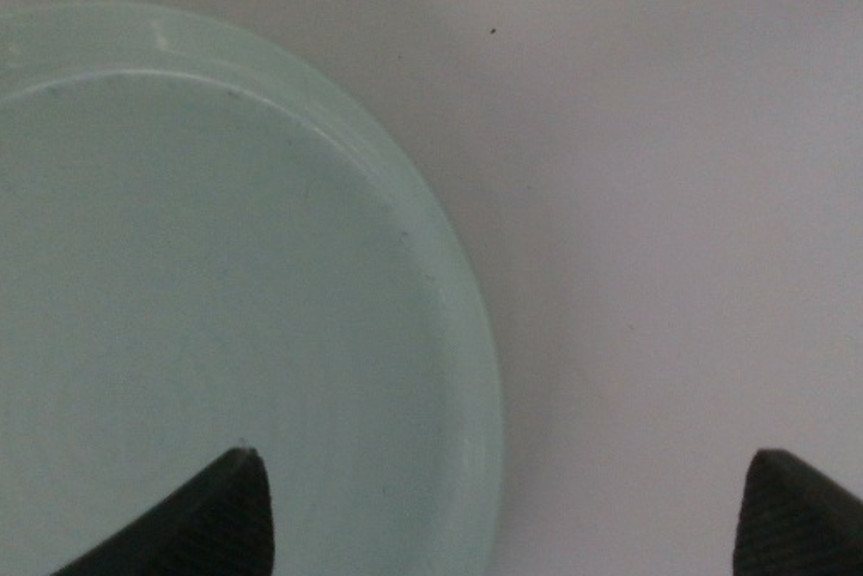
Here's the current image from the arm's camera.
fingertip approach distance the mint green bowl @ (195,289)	7.8 cm
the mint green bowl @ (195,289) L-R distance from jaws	7.1 cm to the left
